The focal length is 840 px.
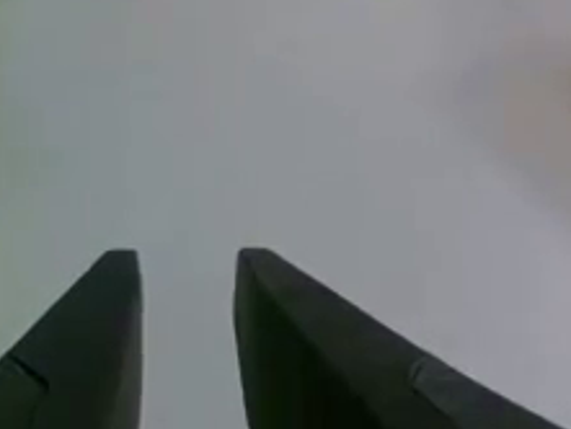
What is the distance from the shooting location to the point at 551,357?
254 millimetres

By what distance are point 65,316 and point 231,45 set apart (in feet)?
0.84

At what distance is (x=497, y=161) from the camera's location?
30.7 cm

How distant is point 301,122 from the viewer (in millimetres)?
304

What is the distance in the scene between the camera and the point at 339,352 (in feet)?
0.26

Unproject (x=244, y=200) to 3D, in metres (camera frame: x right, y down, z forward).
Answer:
(-0.014, -0.005, 0.273)

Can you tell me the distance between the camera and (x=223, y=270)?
25.3 cm

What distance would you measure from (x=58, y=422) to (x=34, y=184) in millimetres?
208

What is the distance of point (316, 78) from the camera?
322mm

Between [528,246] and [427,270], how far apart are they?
36 mm

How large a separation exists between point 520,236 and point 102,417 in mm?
235

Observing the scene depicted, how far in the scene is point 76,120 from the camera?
28.4 cm

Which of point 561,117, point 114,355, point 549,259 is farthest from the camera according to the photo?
point 561,117

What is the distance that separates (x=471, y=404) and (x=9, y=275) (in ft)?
0.62

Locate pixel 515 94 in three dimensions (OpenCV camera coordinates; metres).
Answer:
(0.084, -0.046, 0.335)

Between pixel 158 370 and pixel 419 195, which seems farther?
pixel 419 195

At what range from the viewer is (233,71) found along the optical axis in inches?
12.48

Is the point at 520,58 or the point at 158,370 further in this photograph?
the point at 520,58

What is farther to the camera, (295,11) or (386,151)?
(295,11)

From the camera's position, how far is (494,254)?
0.908ft

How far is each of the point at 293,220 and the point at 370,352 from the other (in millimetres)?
192

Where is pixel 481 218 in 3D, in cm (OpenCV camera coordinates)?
(6.1, 0.1, 28.7)

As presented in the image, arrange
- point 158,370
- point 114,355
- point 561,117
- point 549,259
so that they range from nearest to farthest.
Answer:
point 114,355
point 158,370
point 549,259
point 561,117
